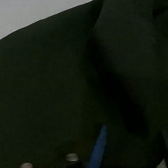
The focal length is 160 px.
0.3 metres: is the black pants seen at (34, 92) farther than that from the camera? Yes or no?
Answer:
no
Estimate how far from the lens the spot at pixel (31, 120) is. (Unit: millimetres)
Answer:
about 135 millimetres
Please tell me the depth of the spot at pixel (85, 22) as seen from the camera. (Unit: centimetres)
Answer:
about 18.5 centimetres
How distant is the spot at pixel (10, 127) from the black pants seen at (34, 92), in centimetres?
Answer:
about 4.1 centimetres
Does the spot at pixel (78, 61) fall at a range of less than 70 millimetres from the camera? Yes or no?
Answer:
no
